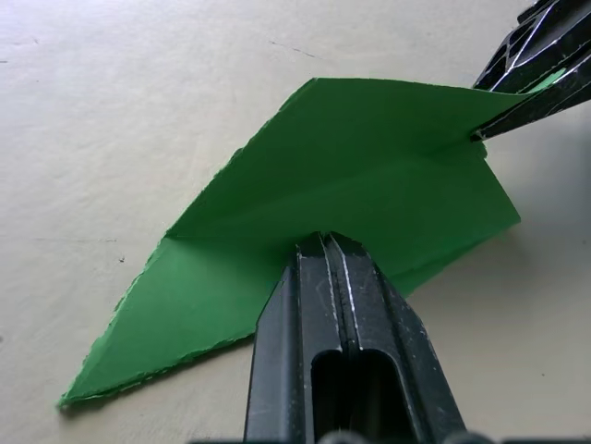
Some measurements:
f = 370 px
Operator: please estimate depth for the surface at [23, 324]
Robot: The depth is 0.083 m.
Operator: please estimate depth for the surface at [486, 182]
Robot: The depth is 0.124 m.
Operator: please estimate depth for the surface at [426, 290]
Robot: The depth is 0.110 m.
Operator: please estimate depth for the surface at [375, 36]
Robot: The depth is 0.184 m.
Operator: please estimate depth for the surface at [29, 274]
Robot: The depth is 0.090 m.
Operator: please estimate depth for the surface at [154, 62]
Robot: The depth is 0.144 m.
